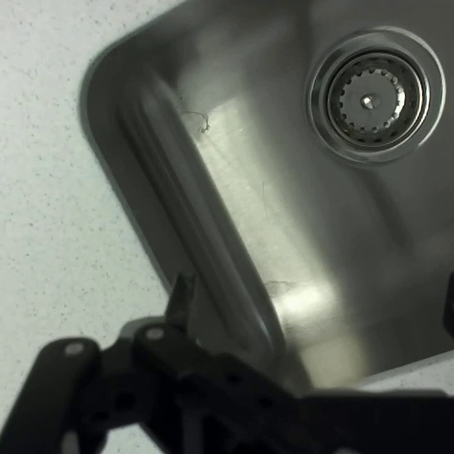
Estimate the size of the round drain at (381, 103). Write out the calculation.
Physical size: about 11.4 cm
Edges: (350, 37), (404, 153)
Apparent size = sqrt((404 - 350)^2 + (153 - 37)^2) = 128 px
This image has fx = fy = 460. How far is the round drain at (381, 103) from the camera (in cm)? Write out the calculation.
Distance from the camera = focal length * physical size / apparent size = 460 * 11.4 / 128 = 41.0 cm
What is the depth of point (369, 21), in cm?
39.7
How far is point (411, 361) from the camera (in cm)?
31.8
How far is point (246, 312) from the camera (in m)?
0.438
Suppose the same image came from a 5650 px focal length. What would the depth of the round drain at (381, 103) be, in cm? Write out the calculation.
Distance from the camera = focal length * physical size / apparent size = 5650 * 11.4 / 128 = 503.2 cm
